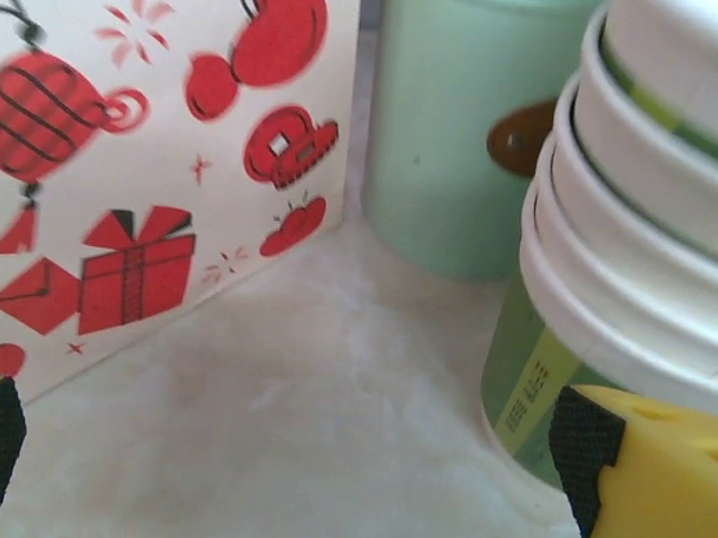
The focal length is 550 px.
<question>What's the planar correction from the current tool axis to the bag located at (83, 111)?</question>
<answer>left 6.0 cm, up 2.8 cm</answer>
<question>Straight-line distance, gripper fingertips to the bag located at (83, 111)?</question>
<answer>11.0 cm</answer>
